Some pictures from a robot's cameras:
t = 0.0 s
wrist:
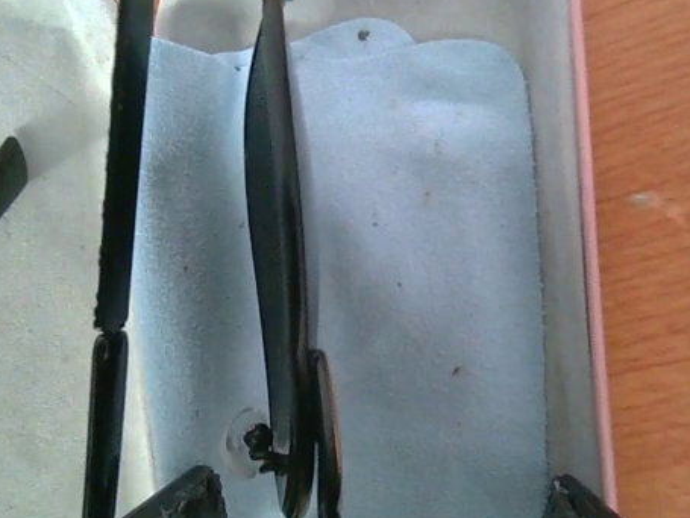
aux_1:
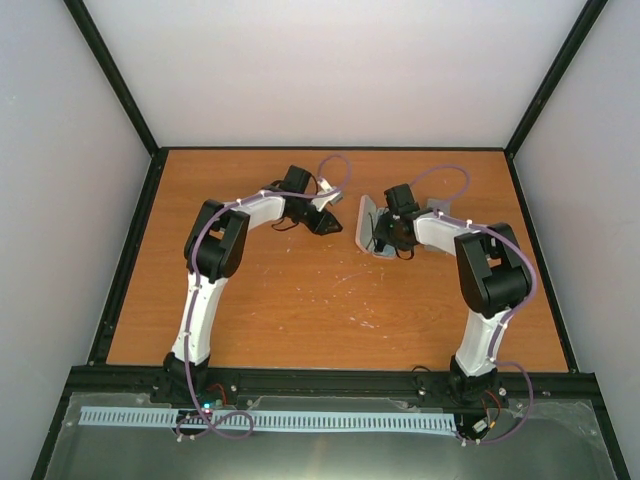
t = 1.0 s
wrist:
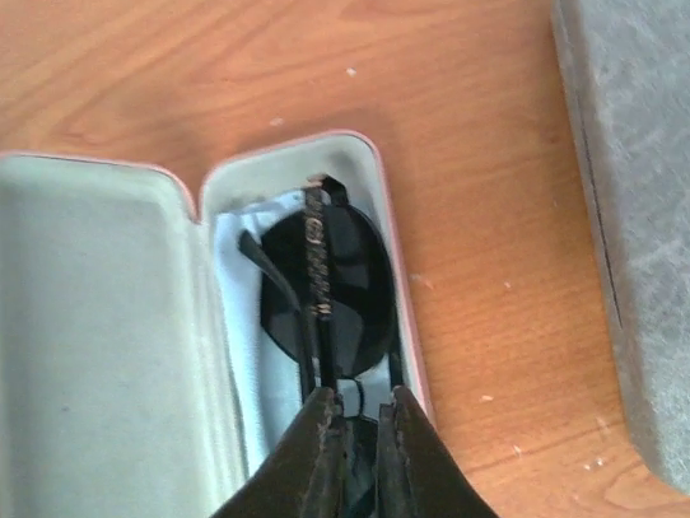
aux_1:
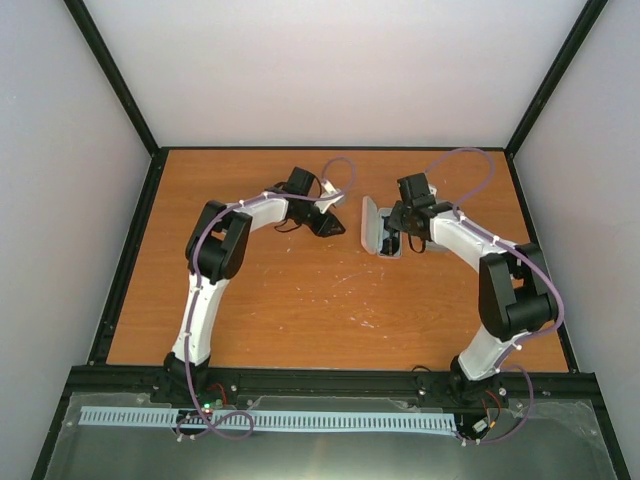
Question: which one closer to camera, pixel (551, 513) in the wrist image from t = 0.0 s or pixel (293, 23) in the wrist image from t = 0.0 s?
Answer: pixel (551, 513) in the wrist image from t = 0.0 s

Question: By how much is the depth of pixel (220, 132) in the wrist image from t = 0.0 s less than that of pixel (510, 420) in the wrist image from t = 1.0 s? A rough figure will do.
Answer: 5 cm

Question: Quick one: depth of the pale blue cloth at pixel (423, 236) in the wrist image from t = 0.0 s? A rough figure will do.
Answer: 10 cm

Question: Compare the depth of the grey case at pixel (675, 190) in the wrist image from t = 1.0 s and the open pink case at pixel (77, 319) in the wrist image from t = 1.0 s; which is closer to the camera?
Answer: the grey case

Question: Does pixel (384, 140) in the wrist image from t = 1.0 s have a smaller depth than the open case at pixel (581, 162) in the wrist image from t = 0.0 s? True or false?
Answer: false

